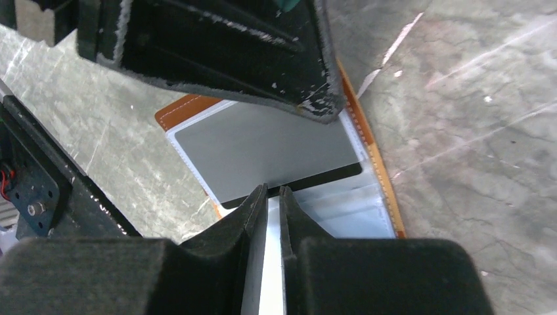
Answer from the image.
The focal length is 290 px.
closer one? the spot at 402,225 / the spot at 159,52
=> The spot at 159,52 is closer.
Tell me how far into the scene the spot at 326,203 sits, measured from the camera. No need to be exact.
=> 14 cm from the camera.
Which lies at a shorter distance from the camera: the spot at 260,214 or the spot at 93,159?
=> Should be the spot at 260,214.
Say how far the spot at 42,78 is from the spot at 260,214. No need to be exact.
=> Looks like 25 cm.
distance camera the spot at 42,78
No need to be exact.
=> About 24 cm from the camera.
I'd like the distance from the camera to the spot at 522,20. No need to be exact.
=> Roughly 11 cm from the viewpoint.
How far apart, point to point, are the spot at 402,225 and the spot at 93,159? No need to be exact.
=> Roughly 23 cm.
